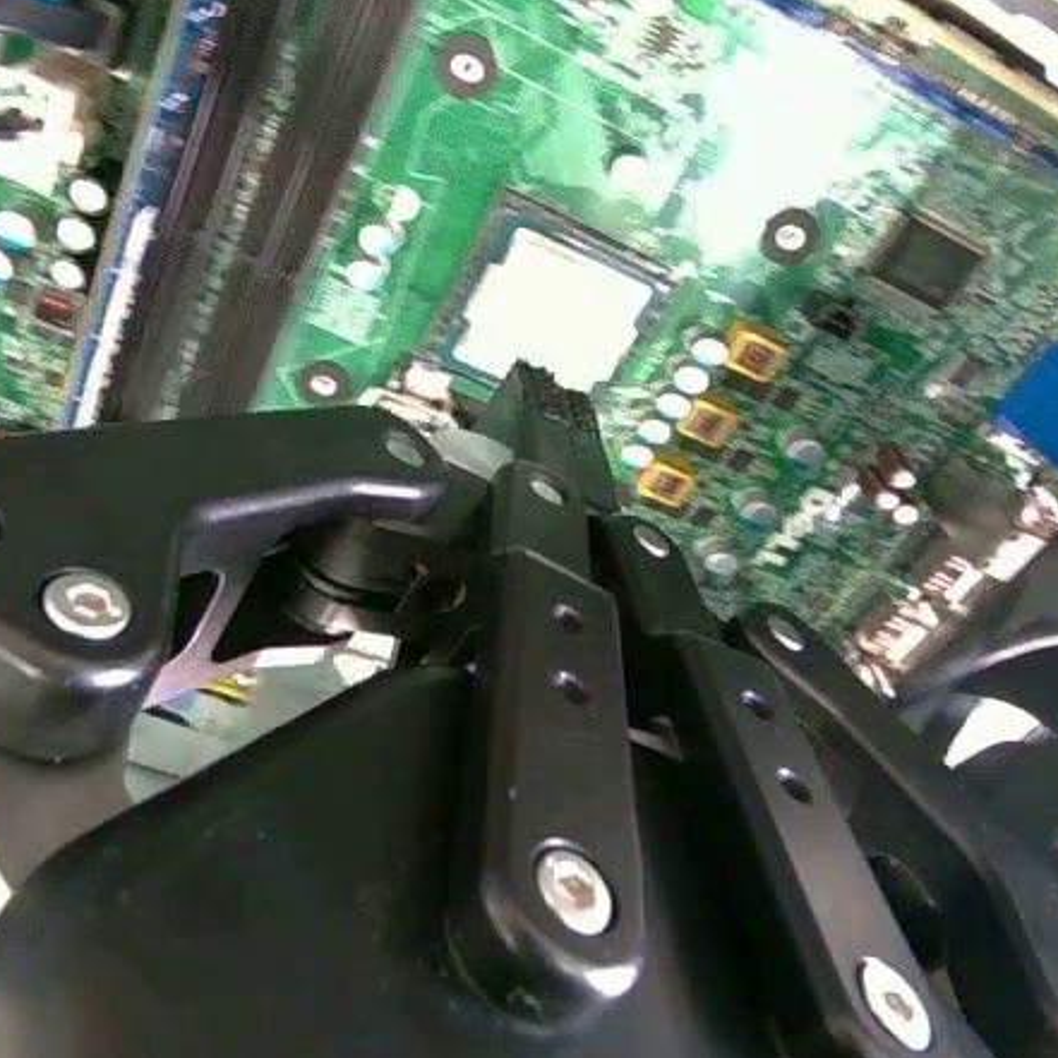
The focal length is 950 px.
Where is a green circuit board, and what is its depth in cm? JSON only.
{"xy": [593, 142], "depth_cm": 18.9}
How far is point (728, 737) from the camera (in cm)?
8.7
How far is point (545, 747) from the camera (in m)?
0.074
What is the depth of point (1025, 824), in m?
0.162
